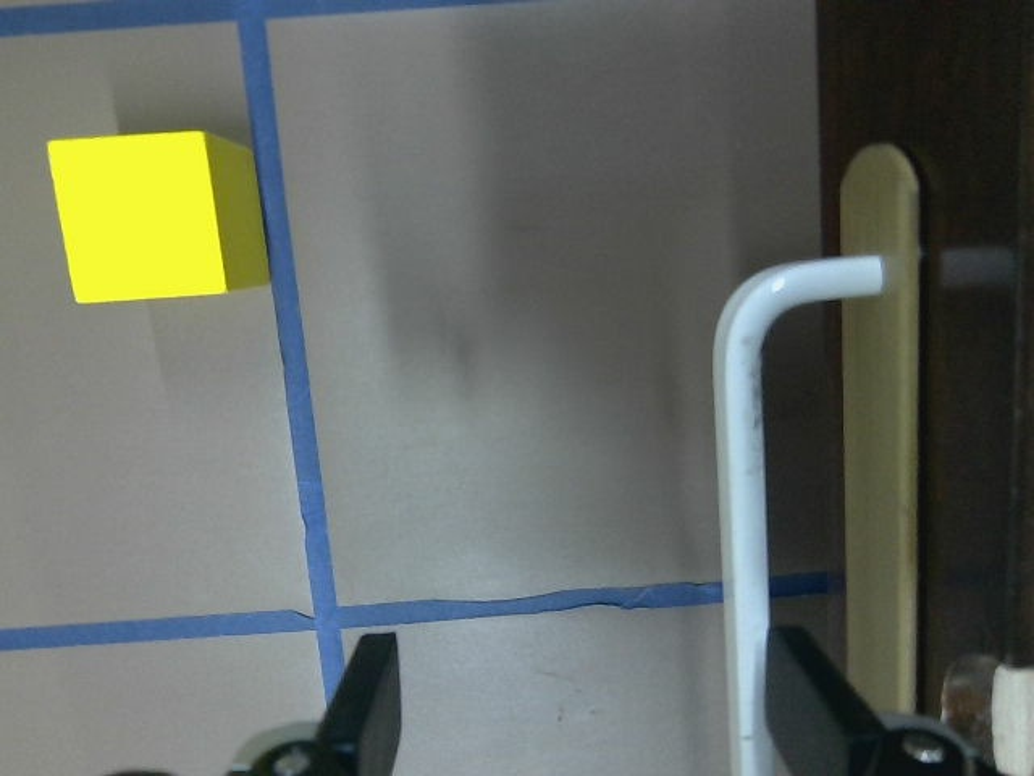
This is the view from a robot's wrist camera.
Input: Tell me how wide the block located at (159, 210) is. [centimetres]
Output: About 6.6 centimetres.
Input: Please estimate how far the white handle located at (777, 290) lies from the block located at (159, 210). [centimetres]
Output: About 19.4 centimetres.
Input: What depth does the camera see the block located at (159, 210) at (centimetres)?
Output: About 23.9 centimetres.
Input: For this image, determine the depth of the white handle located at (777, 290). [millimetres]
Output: About 145 millimetres.
